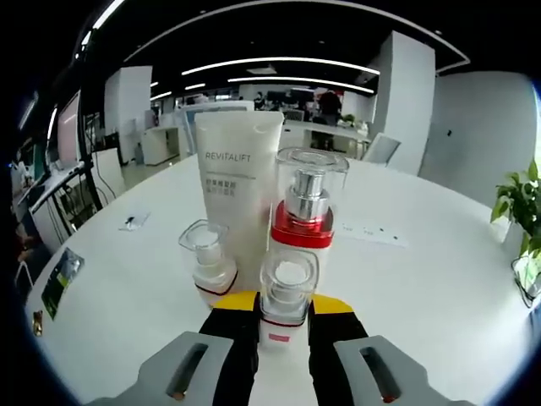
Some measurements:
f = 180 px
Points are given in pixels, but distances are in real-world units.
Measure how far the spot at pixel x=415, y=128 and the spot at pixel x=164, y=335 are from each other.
I get 2872mm.
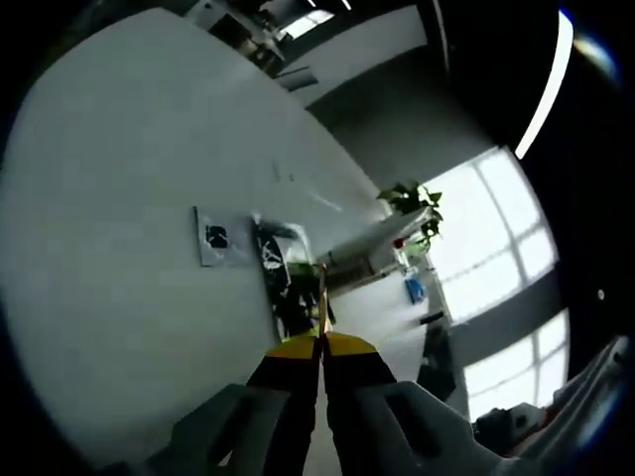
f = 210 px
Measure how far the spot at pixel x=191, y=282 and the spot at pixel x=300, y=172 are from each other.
I get 350mm.
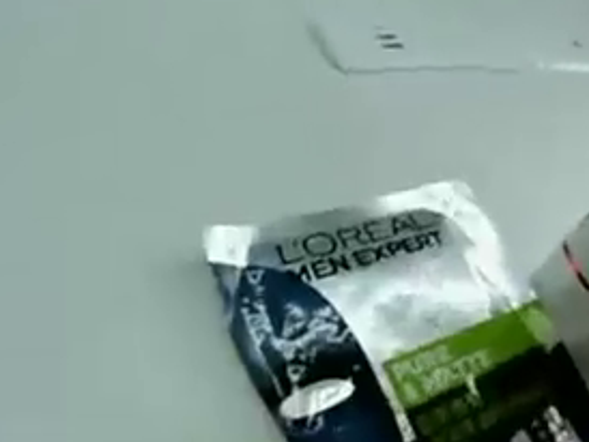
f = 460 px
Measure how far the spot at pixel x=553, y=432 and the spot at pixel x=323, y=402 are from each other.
I get 81mm.
